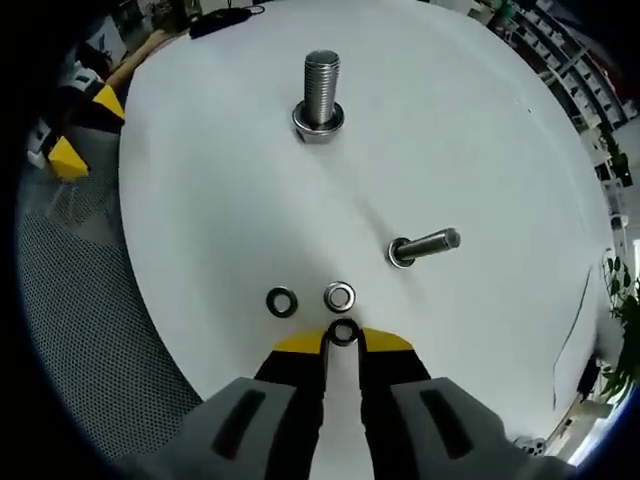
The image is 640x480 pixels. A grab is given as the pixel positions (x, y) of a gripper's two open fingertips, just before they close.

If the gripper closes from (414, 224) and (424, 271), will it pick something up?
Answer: Yes

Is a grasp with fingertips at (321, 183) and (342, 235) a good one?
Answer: No

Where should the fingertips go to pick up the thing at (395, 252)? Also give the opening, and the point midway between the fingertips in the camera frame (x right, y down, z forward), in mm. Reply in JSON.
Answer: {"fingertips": [[402, 219], [437, 274]], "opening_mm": 36, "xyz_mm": [46, 5, 105]}

